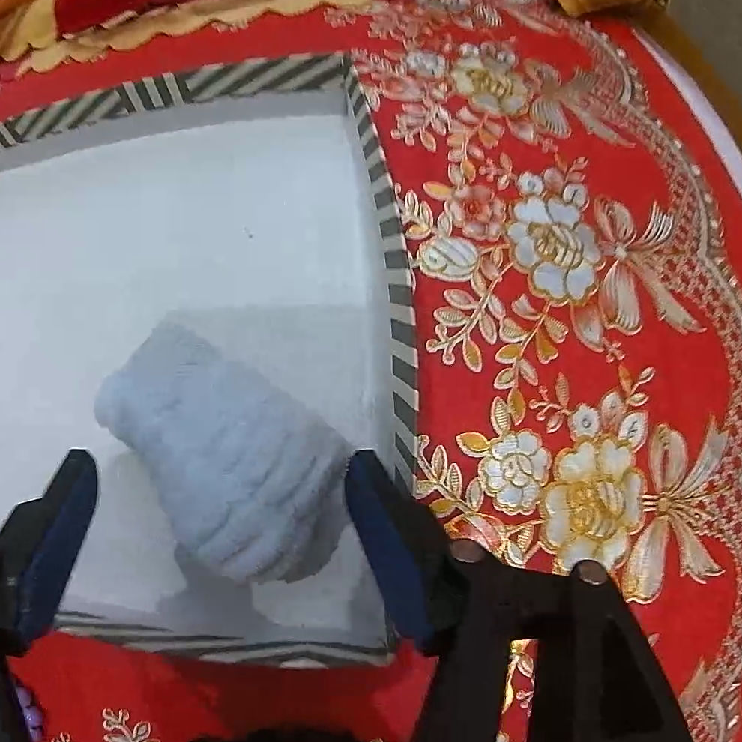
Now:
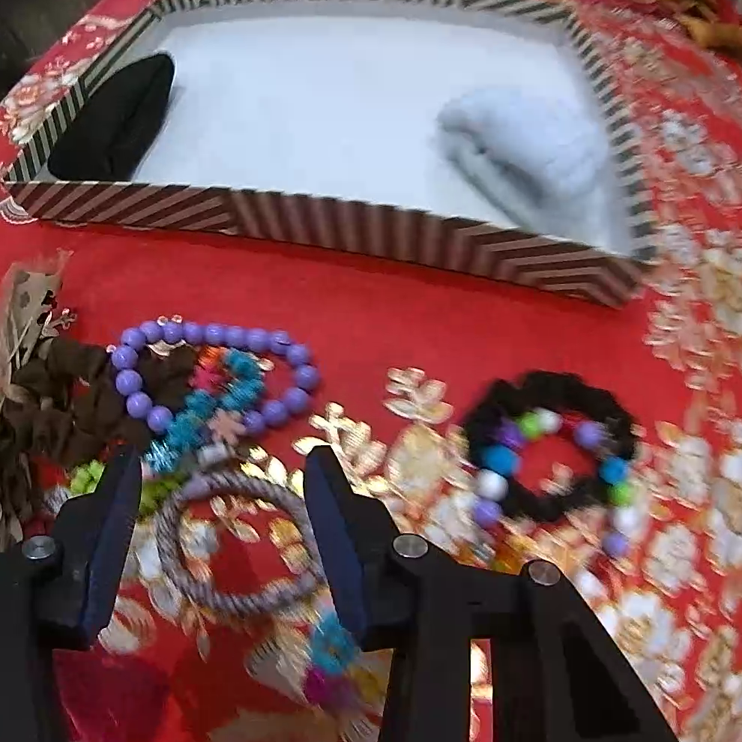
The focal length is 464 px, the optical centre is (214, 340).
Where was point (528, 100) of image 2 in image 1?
[206, 387]
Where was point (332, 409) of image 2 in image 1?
[62, 737]
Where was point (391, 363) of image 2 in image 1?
[105, 705]
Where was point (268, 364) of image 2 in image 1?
hidden
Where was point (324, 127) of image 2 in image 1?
[8, 393]
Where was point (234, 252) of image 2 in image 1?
out of view
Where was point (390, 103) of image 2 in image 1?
[79, 332]
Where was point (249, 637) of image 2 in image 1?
out of view
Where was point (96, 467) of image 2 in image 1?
out of view
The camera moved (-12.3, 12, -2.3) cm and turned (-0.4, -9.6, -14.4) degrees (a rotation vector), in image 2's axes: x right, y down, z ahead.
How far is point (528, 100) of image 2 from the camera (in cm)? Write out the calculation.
Same point in image 1: (206, 387)
Lens distortion: too large to triangulate
Estimated depth ~ 14.9 cm
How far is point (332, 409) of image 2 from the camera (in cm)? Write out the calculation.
Same point in image 1: (62, 737)
Lens distortion: too large to triangulate
Estimated depth ~ 16.8 cm
